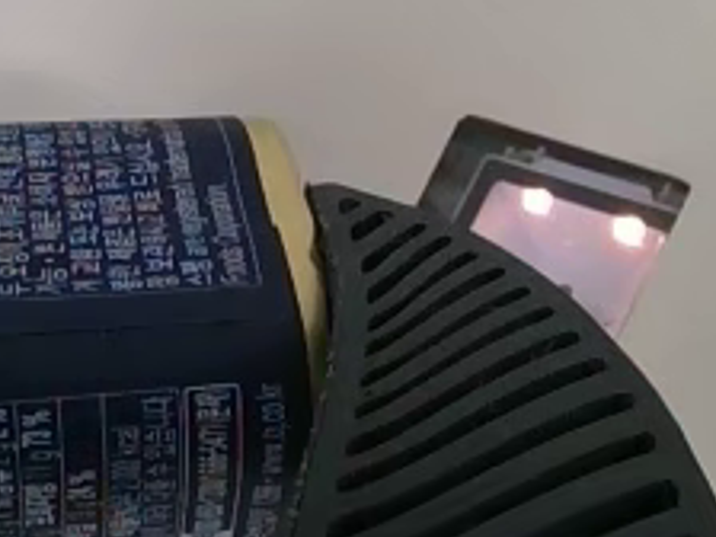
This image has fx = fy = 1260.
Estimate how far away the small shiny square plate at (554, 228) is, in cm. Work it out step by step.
Actual size ≈ 6.1 cm
Opposite edges: (442, 150), (652, 259)
Size in the image = √((652 − 442)² + (259 − 150)²) = 237 px
Distance from the camera = focal length × actual size / size in the image = 1260 × 6.1 / 237 = 32.4 cm
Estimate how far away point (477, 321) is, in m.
0.102
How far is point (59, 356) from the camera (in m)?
0.105
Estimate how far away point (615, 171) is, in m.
0.309
